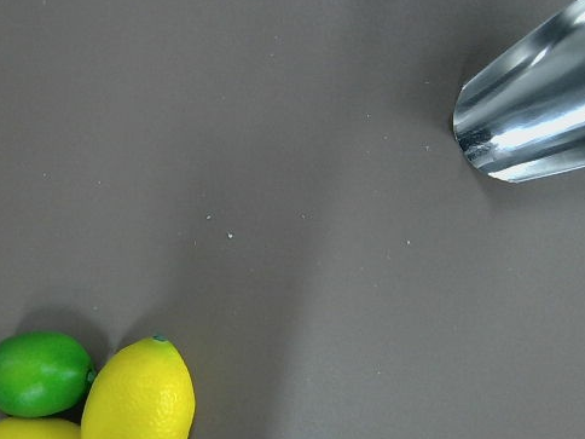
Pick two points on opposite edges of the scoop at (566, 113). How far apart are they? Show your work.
Real size ≈ 9.1 cm
Endpoints: (544, 23), (580, 167)
Size in the image = √((580 - 544)² + (167 - 23)²) = 148 px
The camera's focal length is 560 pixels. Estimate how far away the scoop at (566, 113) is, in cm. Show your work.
Distance = focal length · real size / size in the image = 560 · 9.1 / 148 = 34.4 cm
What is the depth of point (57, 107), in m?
0.402
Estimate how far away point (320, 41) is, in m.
0.380
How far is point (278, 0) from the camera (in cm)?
38.5
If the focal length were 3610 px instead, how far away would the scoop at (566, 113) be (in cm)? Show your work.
Distance = focal length · real size / size in the image = 3610 · 9.1 / 148 = 222.0 cm
